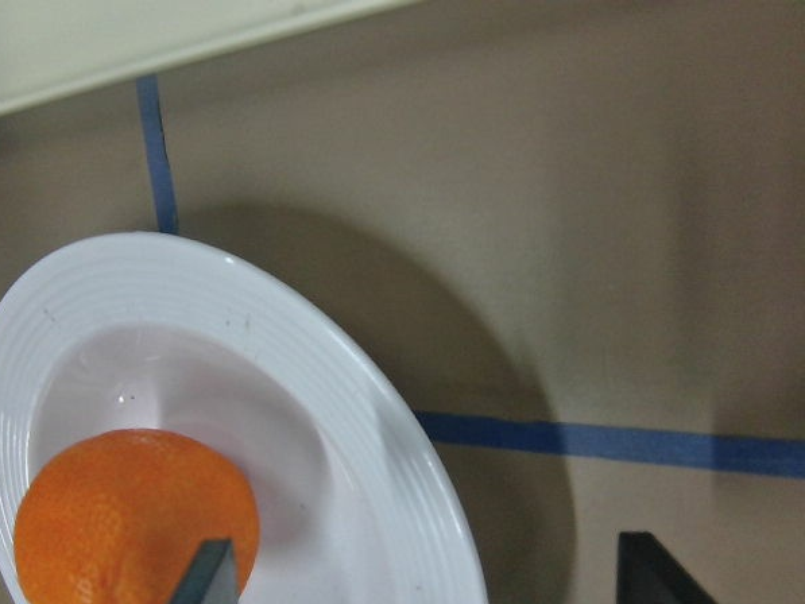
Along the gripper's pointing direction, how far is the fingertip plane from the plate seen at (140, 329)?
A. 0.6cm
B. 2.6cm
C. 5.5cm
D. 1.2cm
C.
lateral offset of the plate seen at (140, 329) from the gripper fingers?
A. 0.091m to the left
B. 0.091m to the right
A.
